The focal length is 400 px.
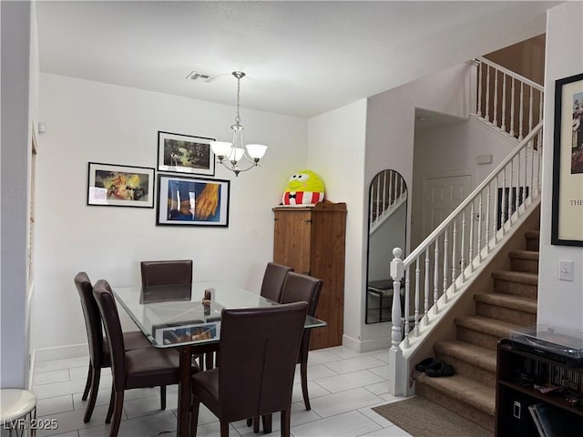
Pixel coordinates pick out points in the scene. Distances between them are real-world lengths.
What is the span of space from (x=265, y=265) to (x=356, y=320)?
4.15ft

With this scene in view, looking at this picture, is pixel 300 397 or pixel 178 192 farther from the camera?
pixel 178 192

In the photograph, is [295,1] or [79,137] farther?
[79,137]

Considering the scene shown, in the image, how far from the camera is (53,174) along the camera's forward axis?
380cm

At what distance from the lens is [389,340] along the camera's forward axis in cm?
456

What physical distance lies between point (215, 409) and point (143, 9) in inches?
95.0

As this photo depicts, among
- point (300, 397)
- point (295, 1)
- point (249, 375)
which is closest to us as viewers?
point (249, 375)

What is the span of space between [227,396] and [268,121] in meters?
3.58

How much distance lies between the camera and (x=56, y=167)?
3.82 meters

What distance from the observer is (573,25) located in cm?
239

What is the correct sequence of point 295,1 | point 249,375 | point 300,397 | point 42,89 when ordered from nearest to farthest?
1. point 249,375
2. point 295,1
3. point 300,397
4. point 42,89

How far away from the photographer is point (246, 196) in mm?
4785

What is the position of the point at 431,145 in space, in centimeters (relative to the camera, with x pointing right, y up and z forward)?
(205, 107, 592)

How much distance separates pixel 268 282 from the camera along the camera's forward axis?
376 centimetres

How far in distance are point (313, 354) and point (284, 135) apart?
2622 mm

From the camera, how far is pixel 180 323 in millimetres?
2514

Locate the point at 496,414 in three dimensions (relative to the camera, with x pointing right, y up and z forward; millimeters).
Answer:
(1229, -1174, 2420)

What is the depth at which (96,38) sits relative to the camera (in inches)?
118

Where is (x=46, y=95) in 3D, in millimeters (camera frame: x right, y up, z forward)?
(-2289, 1155, 3785)

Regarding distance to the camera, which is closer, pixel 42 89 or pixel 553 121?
pixel 553 121

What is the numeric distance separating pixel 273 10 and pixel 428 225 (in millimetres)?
4269

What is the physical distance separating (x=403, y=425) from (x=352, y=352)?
159 cm

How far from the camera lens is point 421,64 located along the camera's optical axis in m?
3.39
